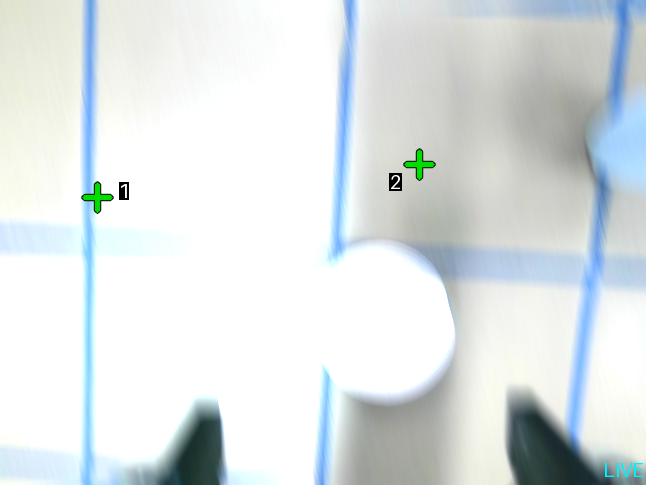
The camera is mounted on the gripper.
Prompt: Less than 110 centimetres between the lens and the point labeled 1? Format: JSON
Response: {"value": true}

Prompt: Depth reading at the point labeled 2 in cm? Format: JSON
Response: {"value_cm": 43.4}

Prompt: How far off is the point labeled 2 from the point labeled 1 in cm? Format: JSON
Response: {"value_cm": 30.9}

